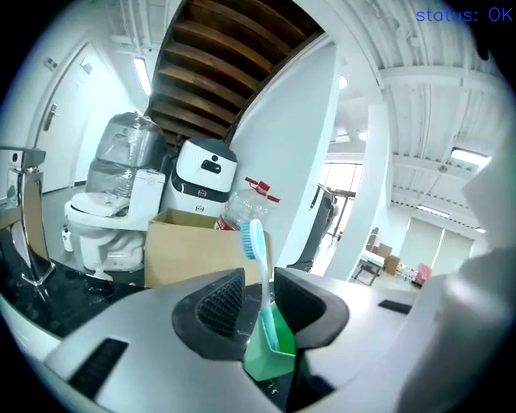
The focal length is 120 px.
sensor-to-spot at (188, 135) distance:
63 in
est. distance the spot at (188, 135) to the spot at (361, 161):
282 in
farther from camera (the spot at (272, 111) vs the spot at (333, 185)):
The spot at (333, 185)
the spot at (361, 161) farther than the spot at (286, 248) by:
167 in
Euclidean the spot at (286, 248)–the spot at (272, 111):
50 in
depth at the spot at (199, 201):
36 in
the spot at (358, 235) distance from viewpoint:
37 in
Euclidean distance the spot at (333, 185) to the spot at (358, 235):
250 in
